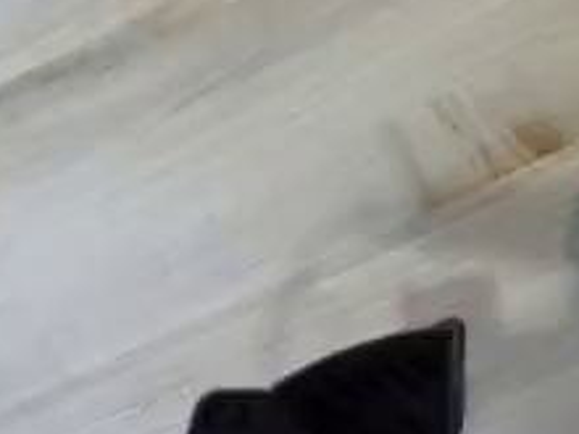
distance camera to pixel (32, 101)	47.9 cm
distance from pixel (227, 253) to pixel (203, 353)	4.7 cm
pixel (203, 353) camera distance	45.0 cm
